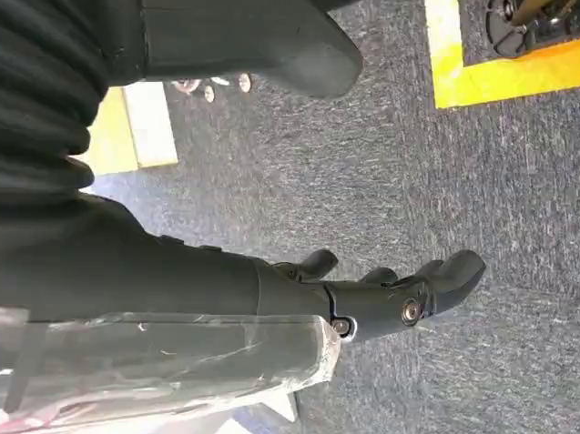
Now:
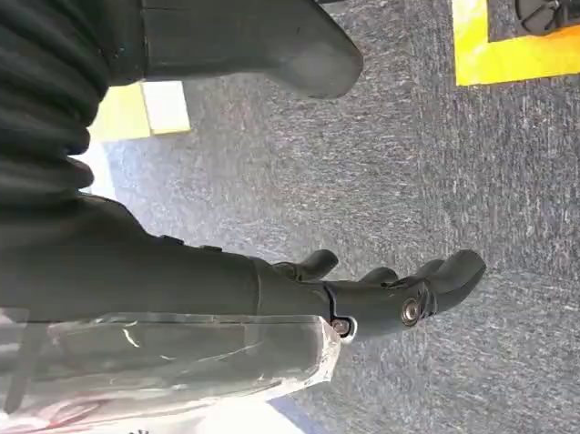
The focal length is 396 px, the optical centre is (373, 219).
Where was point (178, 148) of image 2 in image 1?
[165, 181]
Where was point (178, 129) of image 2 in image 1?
[165, 162]
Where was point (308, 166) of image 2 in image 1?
[295, 192]
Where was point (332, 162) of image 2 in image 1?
[319, 188]
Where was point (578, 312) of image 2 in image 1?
[567, 325]
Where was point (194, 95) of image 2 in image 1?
[181, 128]
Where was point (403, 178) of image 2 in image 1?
[389, 200]
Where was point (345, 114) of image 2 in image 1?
[330, 140]
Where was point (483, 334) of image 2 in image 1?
[476, 353]
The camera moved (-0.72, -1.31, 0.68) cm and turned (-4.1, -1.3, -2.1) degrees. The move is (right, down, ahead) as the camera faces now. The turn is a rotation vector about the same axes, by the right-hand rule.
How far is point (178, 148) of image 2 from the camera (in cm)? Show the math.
Same point in image 1: (165, 181)
Lens distortion: small
With the camera's turn undone = (165, 181) rotated by (4.1, 1.3, 2.1) degrees = (176, 145)
Parallax in y = 145 - 148 = -3 px, too small to triangulate
Depth by eye ~ 159.8 cm
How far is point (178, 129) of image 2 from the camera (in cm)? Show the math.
Same point in image 1: (165, 162)
Lens distortion: small
With the camera's turn undone = (165, 162) rotated by (4.1, 1.3, 2.1) degrees = (176, 126)
Parallax in y = 126 - 129 = -3 px, too small to triangulate
Depth by eye ~ 150.0 cm
